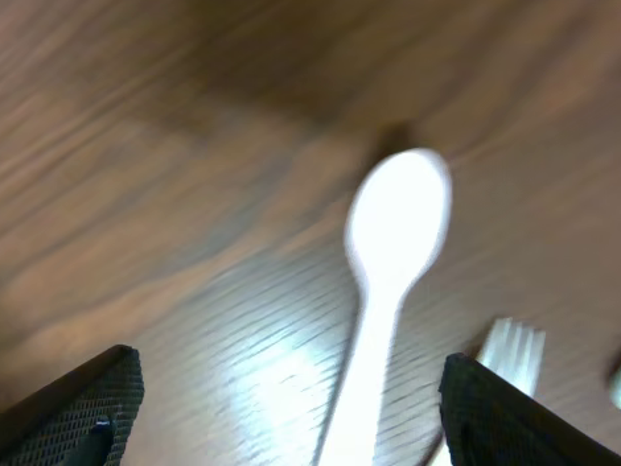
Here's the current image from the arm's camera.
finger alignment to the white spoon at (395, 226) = 4.1 centimetres to the right, 0.3 centimetres up
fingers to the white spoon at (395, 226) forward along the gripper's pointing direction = 7.9 centimetres
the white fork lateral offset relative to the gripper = 9.4 centimetres to the right
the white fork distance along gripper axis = 7.0 centimetres
